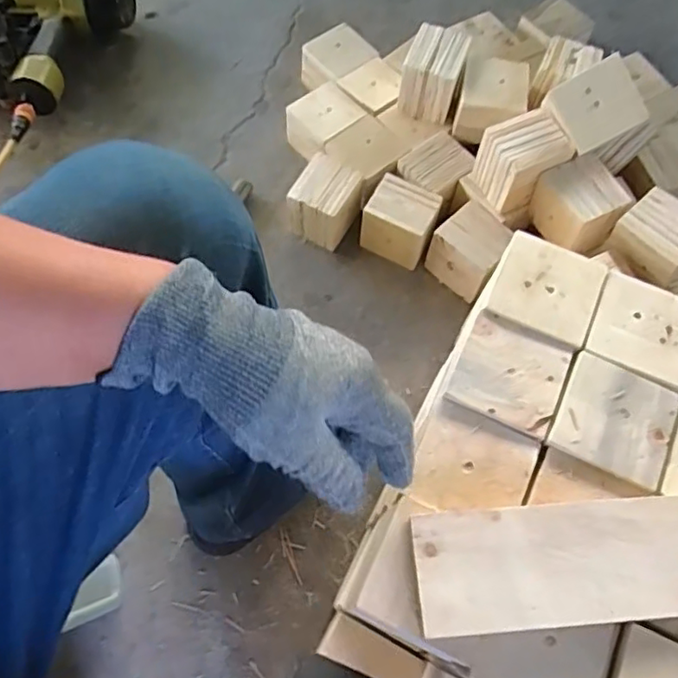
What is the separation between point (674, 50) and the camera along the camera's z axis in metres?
1.238

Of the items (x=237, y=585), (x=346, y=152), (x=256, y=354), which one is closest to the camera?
(x=256, y=354)

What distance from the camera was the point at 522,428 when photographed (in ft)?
1.664

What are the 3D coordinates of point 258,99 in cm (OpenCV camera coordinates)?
(-13.6, -40.4, 103.7)

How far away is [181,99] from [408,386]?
0.629 metres

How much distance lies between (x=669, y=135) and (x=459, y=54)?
1.210 feet

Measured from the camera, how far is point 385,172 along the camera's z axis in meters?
0.887

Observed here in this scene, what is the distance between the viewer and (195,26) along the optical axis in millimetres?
1139

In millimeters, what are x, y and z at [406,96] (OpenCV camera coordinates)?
(100, -363, 921)

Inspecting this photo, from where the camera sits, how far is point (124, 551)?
2.395ft

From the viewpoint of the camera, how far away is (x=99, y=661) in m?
0.686

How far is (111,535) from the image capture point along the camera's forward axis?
417 mm

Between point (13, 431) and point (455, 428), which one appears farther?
point (455, 428)

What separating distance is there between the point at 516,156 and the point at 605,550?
511mm

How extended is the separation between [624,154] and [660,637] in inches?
25.74

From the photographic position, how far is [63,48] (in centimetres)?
99.9

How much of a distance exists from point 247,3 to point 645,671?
1214 mm

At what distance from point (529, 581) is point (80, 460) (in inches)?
12.48

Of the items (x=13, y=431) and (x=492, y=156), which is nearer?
(x=13, y=431)

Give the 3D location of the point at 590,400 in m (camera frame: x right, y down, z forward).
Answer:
(0.211, 0.052, 0.518)

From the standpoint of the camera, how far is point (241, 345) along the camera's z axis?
0.956 feet

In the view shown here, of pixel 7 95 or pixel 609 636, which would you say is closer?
pixel 609 636

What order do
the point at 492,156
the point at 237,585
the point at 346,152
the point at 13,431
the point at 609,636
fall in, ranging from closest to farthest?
1. the point at 13,431
2. the point at 609,636
3. the point at 237,585
4. the point at 492,156
5. the point at 346,152
